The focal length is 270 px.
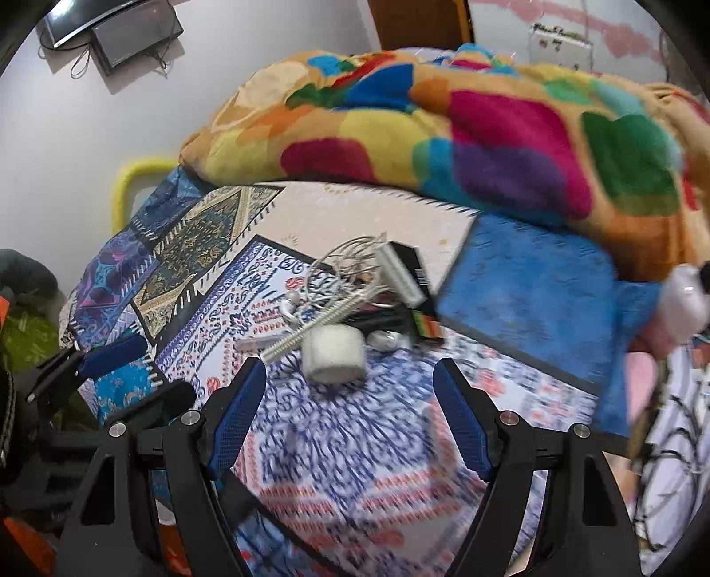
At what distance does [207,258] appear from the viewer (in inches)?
11.11

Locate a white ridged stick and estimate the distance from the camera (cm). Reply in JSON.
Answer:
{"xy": [306, 328], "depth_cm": 16.4}

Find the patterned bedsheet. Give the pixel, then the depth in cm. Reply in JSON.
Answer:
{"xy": [355, 444], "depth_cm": 14.3}

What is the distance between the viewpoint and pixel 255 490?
5.44 inches

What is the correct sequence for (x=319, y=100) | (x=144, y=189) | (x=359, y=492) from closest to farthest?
(x=359, y=492), (x=319, y=100), (x=144, y=189)

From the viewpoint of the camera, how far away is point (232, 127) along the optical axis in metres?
0.437

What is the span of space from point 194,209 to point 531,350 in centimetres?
47.0

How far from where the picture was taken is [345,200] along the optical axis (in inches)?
10.37

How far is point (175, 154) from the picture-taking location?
0.980m

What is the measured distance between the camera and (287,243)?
25.4 cm

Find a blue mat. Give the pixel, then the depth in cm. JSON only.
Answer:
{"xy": [532, 306], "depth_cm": 15.5}

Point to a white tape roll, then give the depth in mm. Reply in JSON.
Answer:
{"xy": [333, 353], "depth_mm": 142}

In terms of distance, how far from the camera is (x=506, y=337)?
0.494 ft

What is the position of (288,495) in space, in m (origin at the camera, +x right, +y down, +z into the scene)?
(-0.036, 0.125, 0.133)

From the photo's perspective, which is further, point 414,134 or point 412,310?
point 414,134

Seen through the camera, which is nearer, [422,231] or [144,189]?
[422,231]

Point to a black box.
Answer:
[412,275]

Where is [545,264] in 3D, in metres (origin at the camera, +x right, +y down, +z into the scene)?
(0.150, -0.022, 0.166)

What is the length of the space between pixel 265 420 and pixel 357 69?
619mm

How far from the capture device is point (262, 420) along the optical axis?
6.53 inches

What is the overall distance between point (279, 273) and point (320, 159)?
181 mm

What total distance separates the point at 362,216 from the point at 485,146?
150mm

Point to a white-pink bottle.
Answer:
(679, 302)
